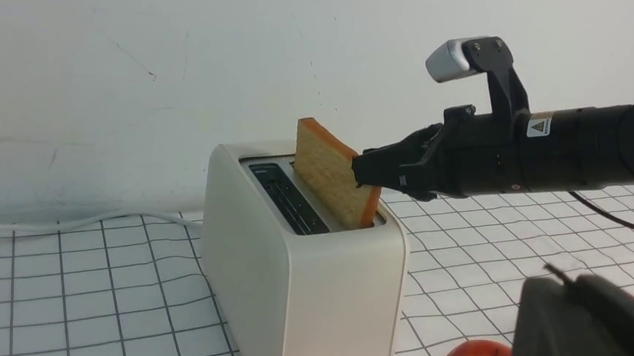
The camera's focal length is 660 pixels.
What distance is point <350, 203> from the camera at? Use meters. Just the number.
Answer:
0.550
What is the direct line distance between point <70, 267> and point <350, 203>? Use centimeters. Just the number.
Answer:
35.1
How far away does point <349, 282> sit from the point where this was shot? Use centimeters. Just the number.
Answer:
53.0
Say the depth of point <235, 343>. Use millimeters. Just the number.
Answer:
645
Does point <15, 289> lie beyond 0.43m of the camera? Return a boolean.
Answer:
true
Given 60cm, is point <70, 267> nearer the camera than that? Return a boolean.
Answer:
false
